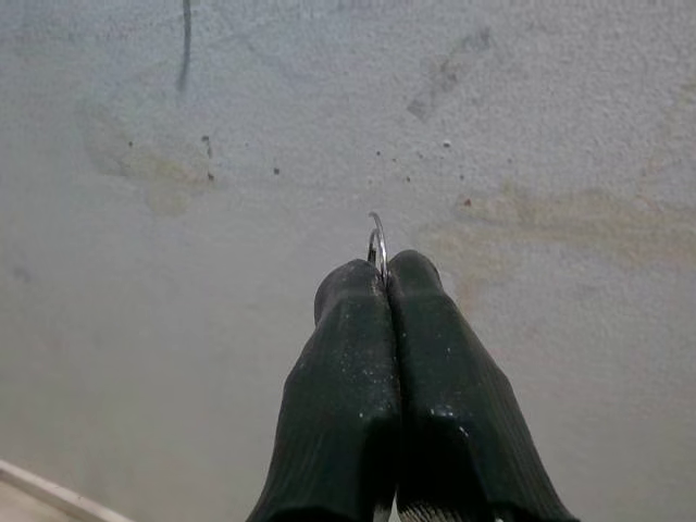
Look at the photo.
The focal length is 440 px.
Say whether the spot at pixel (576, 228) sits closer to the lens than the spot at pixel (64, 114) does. yes
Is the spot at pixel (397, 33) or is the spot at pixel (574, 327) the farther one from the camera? the spot at pixel (574, 327)
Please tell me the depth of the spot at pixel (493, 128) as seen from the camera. 21.2 cm
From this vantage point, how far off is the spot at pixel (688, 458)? 25.4 cm
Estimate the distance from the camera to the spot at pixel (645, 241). 20.9 cm
